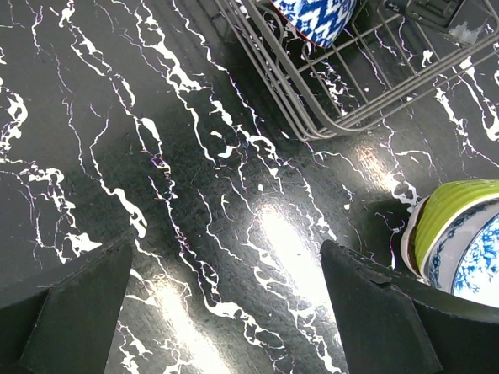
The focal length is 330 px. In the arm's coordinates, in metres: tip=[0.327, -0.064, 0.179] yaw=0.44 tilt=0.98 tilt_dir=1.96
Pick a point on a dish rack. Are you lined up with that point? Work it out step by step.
Dish rack: pixel (388, 59)
Where the gripper would land if lowered straight down: (214, 244)
Gap right in the image ≈ 0.182 m
Gap up in the image ≈ 0.199 m
Image right, in the arm's axes = (cos(yaw), sin(yaw)) = (cos(0.44), sin(0.44)) = (0.905, 0.426)
Image up, in the arm's axes = (-sin(yaw), cos(yaw)) = (-0.426, 0.905)
Move = gap right × image right + gap up × image up = 0.182 × (0.905, 0.426) + 0.199 × (-0.426, 0.905) = (0.080, 0.258) m
New position = tip + move = (0.327, -0.064) + (0.080, 0.258) = (0.407, 0.194) m
Length of the move = √(0.080² + 0.258²) = 0.270 m
Lined up (within 0.02 m)? 0.270 ≥ 0.02, so no
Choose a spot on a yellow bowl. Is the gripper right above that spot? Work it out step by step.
Yellow bowl: pixel (452, 198)
Where the gripper would land if lowered straight down: (214, 244)
Gap right in the image ≈ 0.183 m
Gap up in the image ≈ 0.039 m
Image right, in the arm's axes = (cos(yaw), sin(yaw)) = (cos(0.44), sin(0.44)) = (0.905, 0.426)
Image up, in the arm's axes = (-sin(yaw), cos(yaw)) = (-0.426, 0.905)
Move = gap right × image right + gap up × image up = 0.183 × (0.905, 0.426) + 0.039 × (-0.426, 0.905) = (0.149, 0.113) m
New position = tip + move = (0.327, -0.064) + (0.149, 0.113) = (0.476, 0.049) m
Length of the move = √(0.149² + 0.113²) = 0.187 m
Lined up (within 0.02 m)? 0.187 ≥ 0.02, so no
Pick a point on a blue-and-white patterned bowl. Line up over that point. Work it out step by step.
Blue-and-white patterned bowl: pixel (319, 20)
Where the gripper would land if lowered straight down: (214, 244)
Gap right in the image ≈ 0.074 m
Gap up in the image ≈ 0.173 m
Image right, in the arm's axes = (cos(yaw), sin(yaw)) = (cos(0.44), sin(0.44)) = (0.905, 0.426)
Image up, in the arm's axes = (-sin(yaw), cos(yaw)) = (-0.426, 0.905)
Move = gap right × image right + gap up × image up = 0.074 × (0.905, 0.426) + 0.173 × (-0.426, 0.905) = (-0.007, 0.188) m
New position = tip + move = (0.327, -0.064) + (-0.007, 0.188) = (0.320, 0.124) m
Length of the move = √((-0.007)² + 0.188²) = 0.188 m
Already lined up (within 0.02 m)? 0.188 ≥ 0.02, so no
